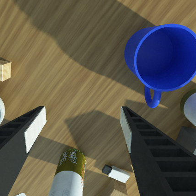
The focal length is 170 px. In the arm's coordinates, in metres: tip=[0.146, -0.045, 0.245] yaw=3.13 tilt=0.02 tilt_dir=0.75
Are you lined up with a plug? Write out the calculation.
Plug: pixel (115, 173)
Where the gripper would land: (91, 71)
Offset right in the picture ≈ 0.049 m
Offset up in the picture ≈ -0.209 m
Picture right, in the arm's axes = (cos(yaw), sin(yaw)) = (cos(3.13), sin(3.13)) = (-1.000, 0.012)
Picture up, in the arm's axes = (-sin(yaw), cos(yaw)) = (-0.012, -1.000)
Move = offset right * picture right + offset up * picture up = 0.049 * (-1.000, 0.012) + (-0.209) * (-0.012, -1.000) = (-0.046, 0.210) m
New position = tip + move = (0.146, -0.045) + (-0.046, 0.210) = (0.100, 0.165) m
Length of the move = sqrt((-0.046)^2 + 0.210^2) = 0.215 m
Lined up (within 0.02 m)? 0.215 >= 0.02, so no
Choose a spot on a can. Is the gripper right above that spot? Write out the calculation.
Can: pixel (69, 174)
Where the gripper would land: (91, 71)
Offset right in the picture ≈ -0.034 m
Offset up in the picture ≈ -0.158 m
Picture right, in the arm's axes = (cos(yaw), sin(yaw)) = (cos(3.13), sin(3.13)) = (-1.000, 0.012)
Picture up, in the arm's axes = (-sin(yaw), cos(yaw)) = (-0.012, -1.000)
Move = offset right * picture right + offset up * picture up = -0.034 * (-1.000, 0.012) + (-0.158) * (-0.012, -1.000) = (0.036, 0.158) m
New position = tip + move = (0.146, -0.045) + (0.036, 0.158) = (0.182, 0.113) m
Length of the move = sqrt(0.036^2 + 0.158^2) = 0.162 m
Lined up (within 0.02 m)? 0.162 >= 0.02, so no
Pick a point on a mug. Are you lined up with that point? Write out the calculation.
Mug: pixel (164, 58)
Where the gripper would land: (91, 71)
Offset right in the picture ≈ 0.123 m
Offset up in the picture ≈ 0.024 m
Picture right, in the arm's axes = (cos(yaw), sin(yaw)) = (cos(3.13), sin(3.13)) = (-1.000, 0.012)
Picture up, in the arm's axes = (-sin(yaw), cos(yaw)) = (-0.012, -1.000)
Move = offset right * picture right + offset up * picture up = 0.123 * (-1.000, 0.012) + 0.024 * (-0.012, -1.000) = (-0.123, -0.023) m
New position = tip + move = (0.146, -0.045) + (-0.123, -0.023) = (0.023, -0.068) m
Length of the move = sqrt((-0.123)^2 + (-0.023)^2) = 0.125 m
Lined up (within 0.02 m)? 0.125 >= 0.02, so no
